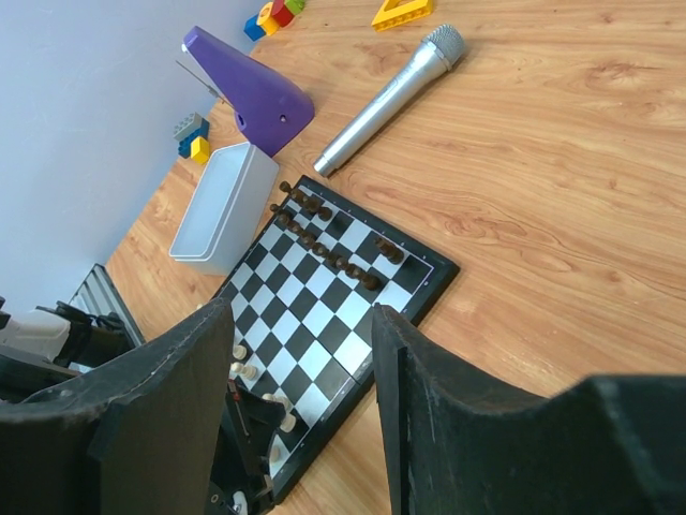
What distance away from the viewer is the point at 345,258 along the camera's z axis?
509 mm

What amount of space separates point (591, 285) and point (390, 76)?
0.401 meters

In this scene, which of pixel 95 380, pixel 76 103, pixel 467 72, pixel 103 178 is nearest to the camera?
pixel 95 380

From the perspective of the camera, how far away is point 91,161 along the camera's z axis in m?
0.879

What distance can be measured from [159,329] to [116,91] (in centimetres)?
48.6

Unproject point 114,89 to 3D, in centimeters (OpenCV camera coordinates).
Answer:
(-44.2, -32.4, 85.9)

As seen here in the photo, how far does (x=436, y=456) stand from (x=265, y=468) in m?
0.329

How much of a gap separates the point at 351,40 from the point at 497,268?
50.1cm

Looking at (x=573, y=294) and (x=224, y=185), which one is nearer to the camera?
(x=573, y=294)

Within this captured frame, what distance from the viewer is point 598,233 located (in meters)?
0.377

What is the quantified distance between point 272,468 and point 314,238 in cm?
25.3

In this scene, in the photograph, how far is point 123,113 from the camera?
883 millimetres

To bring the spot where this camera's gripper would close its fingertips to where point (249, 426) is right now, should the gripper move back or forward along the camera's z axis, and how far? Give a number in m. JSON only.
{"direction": "forward", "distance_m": 0.218}

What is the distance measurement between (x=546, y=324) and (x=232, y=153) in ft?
1.689

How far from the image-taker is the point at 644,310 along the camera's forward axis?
0.335 meters

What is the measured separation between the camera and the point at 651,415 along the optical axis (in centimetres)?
3.3

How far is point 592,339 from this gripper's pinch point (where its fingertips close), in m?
0.282

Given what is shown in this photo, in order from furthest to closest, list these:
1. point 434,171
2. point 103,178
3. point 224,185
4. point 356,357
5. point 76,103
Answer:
point 103,178, point 76,103, point 224,185, point 434,171, point 356,357

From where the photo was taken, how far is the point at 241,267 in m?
0.615

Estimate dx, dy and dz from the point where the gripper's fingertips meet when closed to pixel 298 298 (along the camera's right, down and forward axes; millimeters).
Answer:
(-37, 30, 374)

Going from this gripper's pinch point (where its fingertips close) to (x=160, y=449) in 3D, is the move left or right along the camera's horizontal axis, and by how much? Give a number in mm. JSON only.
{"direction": "left", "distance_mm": 19}

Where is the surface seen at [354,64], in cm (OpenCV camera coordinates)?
(1.7, -29.4, 70.2)

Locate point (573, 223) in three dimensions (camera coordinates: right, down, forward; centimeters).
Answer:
(19.2, -2.8, 39.3)

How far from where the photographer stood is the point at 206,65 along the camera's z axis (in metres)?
0.618

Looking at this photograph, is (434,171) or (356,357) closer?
(356,357)

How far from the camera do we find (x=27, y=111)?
787mm

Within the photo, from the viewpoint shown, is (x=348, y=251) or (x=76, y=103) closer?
(x=348, y=251)
